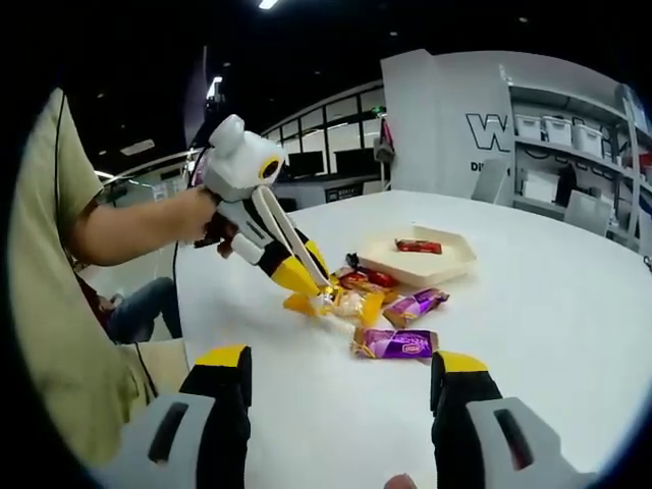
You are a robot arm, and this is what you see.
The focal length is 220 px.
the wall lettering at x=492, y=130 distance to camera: 1707 mm.
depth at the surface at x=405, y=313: 224 mm.
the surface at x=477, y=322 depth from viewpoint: 211 mm.
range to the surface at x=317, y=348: 210 mm.
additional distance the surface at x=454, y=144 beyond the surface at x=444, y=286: 1791 mm.
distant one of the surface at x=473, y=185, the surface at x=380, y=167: The surface at x=380, y=167.
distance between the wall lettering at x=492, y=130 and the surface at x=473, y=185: 768 mm.
